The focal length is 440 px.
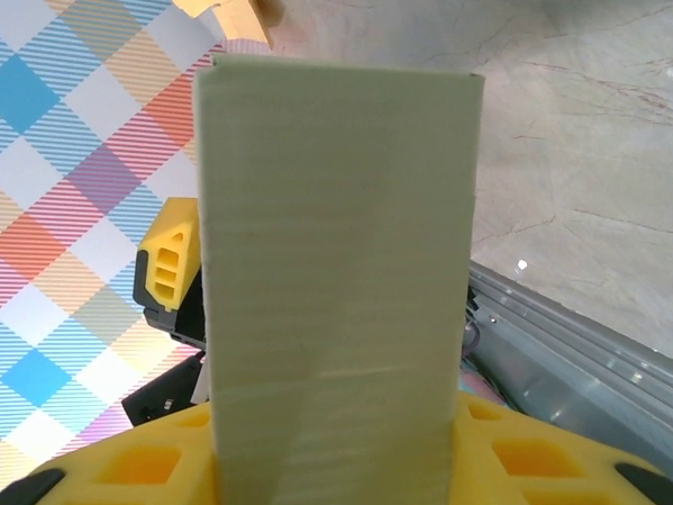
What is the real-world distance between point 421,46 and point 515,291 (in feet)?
0.70

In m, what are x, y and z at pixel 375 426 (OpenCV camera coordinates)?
(0.007, 0.030, 0.075)

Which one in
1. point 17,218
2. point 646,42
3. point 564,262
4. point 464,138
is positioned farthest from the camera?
point 17,218

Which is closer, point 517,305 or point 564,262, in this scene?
point 564,262

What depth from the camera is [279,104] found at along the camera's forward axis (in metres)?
0.06

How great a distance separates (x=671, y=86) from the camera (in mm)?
107

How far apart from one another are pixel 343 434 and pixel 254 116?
0.173ft

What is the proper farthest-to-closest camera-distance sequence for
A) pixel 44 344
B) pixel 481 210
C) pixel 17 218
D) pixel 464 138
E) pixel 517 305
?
pixel 44 344
pixel 17 218
pixel 517 305
pixel 481 210
pixel 464 138

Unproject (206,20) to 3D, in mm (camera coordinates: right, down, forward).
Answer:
(-187, -332, 623)

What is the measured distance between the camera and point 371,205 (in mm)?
67

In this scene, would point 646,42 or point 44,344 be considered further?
point 44,344

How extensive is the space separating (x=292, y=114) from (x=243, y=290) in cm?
2.7

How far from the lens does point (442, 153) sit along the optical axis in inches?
2.65

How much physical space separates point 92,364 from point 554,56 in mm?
887

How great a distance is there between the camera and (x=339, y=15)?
9.29 inches

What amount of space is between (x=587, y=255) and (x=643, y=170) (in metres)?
0.08

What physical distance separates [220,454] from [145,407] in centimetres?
25.9

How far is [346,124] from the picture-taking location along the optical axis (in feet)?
0.21

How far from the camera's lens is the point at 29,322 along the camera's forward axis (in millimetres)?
758

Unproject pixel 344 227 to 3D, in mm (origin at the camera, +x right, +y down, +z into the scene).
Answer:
(1, -4, 67)

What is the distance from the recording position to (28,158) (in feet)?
2.30

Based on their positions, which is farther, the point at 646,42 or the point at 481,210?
the point at 481,210

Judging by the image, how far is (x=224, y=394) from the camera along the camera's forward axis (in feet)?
0.23
